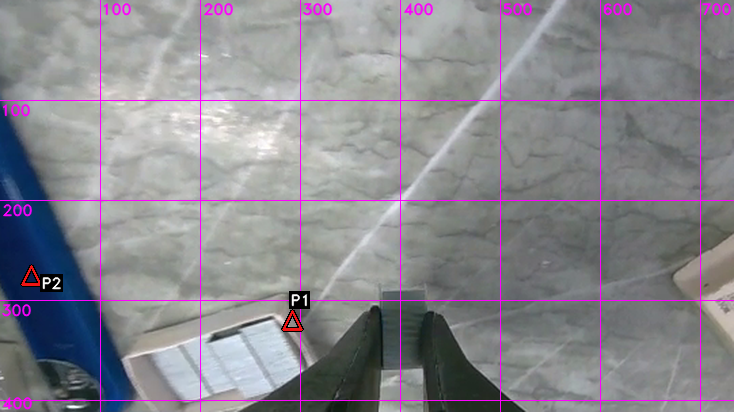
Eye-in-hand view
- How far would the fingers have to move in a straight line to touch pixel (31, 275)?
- The gap is 11.8 centimetres.
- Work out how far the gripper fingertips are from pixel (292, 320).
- I estimate 4.2 centimetres.
